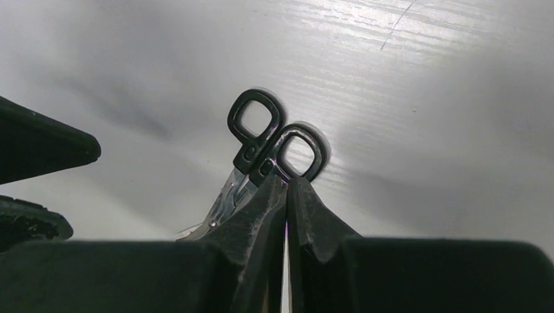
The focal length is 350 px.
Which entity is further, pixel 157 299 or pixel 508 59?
pixel 508 59

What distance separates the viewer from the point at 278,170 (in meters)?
0.199

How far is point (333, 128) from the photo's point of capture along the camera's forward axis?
18.1cm

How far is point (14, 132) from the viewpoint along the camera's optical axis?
0.537 ft

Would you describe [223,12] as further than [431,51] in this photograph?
Yes

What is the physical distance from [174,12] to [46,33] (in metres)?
0.122

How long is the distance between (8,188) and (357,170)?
0.324 m

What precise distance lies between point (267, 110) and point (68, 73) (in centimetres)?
16.6

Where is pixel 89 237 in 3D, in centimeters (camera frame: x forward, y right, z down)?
(29.1, -15.2, 6.6)

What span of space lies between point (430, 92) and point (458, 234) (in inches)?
2.77

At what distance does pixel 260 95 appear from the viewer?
19.4 centimetres

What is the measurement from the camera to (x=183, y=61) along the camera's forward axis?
0.213m

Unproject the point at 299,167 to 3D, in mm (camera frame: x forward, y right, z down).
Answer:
(195, 13, 6)

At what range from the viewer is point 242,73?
19.7 centimetres

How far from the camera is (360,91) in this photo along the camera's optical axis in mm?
171

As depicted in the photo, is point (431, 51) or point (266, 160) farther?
point (266, 160)

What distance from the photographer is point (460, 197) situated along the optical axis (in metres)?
0.162

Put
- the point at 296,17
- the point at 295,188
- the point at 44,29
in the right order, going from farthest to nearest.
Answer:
the point at 44,29, the point at 296,17, the point at 295,188

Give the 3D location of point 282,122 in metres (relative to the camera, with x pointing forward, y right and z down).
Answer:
(0.193, 0.003, -0.019)

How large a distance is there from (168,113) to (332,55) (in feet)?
0.374

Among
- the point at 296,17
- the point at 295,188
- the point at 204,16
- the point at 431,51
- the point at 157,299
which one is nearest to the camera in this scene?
the point at 157,299

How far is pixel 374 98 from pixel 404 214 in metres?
0.061

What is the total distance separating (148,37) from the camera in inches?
8.68
